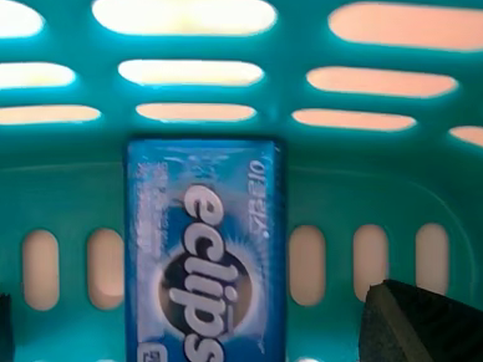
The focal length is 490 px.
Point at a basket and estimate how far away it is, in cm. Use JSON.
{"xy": [408, 82], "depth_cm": 8.7}
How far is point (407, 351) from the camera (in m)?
0.091
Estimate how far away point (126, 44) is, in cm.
7.7
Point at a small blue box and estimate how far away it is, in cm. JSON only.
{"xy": [206, 199], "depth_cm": 11.3}
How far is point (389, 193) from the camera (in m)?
0.136
